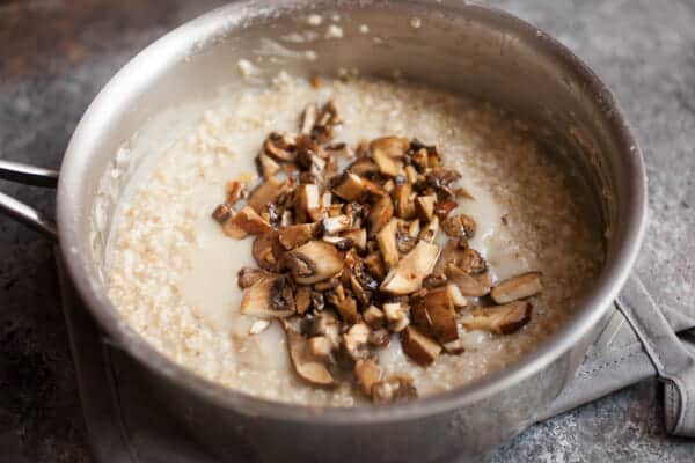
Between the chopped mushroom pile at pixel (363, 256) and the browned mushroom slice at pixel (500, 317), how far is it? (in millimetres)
54 mm
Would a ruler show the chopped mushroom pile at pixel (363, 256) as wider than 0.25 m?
No
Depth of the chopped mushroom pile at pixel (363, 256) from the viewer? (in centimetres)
43.5 cm
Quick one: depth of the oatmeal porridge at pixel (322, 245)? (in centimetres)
42.9 cm
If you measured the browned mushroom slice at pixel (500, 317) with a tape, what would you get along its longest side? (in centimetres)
2.3 cm
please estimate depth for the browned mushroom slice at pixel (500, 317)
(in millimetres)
418 mm
